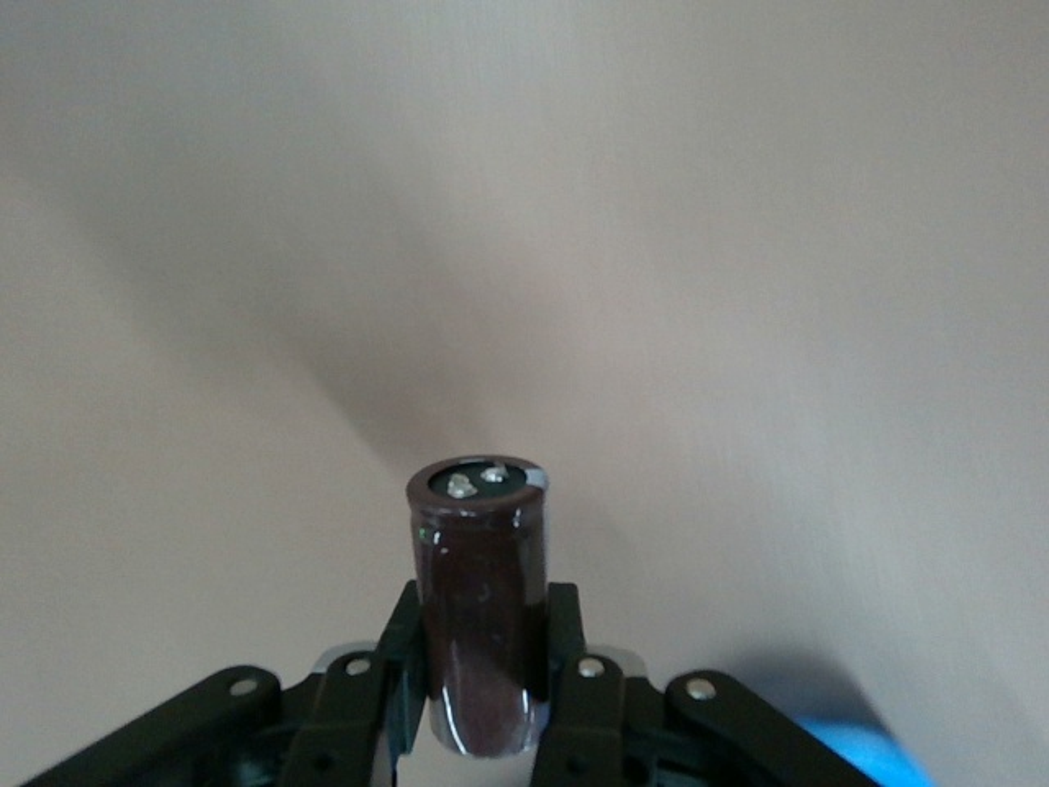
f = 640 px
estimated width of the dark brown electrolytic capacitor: 0.025 m
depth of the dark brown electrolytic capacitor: 0.121 m
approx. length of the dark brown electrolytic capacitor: 0.061 m
